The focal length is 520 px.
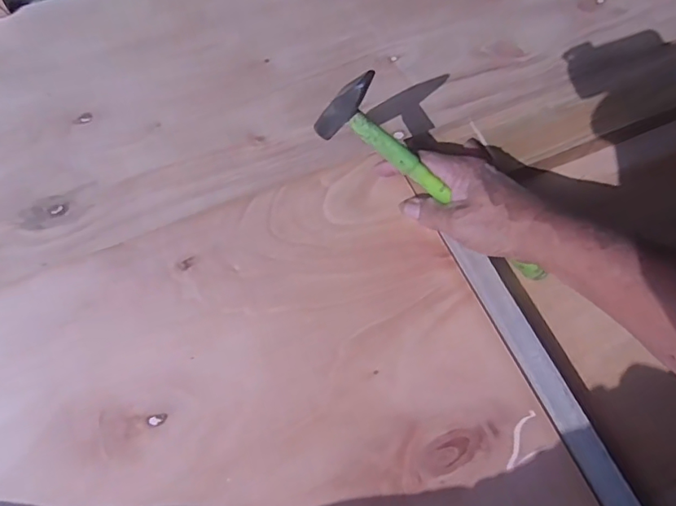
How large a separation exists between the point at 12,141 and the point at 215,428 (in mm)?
419

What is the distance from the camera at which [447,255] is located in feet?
1.465

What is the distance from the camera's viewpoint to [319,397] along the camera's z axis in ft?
1.310

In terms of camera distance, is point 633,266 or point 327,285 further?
point 327,285

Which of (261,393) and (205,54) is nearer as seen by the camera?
(261,393)

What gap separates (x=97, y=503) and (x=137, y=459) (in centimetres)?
3.7

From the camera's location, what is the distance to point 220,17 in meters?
0.669

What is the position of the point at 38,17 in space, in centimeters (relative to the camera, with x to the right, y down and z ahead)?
(-40.6, -32.0, 69.9)

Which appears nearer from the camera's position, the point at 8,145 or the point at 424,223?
the point at 424,223

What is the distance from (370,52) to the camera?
2.026 feet

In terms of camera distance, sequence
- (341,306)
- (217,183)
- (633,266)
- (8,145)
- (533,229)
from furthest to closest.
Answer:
(8,145)
(217,183)
(341,306)
(533,229)
(633,266)

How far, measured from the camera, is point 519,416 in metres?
0.389

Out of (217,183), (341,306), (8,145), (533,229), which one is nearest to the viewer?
(533,229)

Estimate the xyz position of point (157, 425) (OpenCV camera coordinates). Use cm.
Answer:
(-13.6, 13.0, 39.0)

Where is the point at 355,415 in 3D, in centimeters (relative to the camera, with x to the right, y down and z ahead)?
(1.3, 12.4, 39.3)

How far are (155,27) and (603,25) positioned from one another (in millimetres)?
553

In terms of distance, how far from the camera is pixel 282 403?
1.306 ft

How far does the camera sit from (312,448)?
0.383m

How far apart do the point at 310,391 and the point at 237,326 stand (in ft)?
0.265

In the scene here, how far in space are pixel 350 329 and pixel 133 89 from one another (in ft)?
1.342

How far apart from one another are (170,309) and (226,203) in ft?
0.373

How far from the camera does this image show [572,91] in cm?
52.8

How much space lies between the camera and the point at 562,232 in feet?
1.201
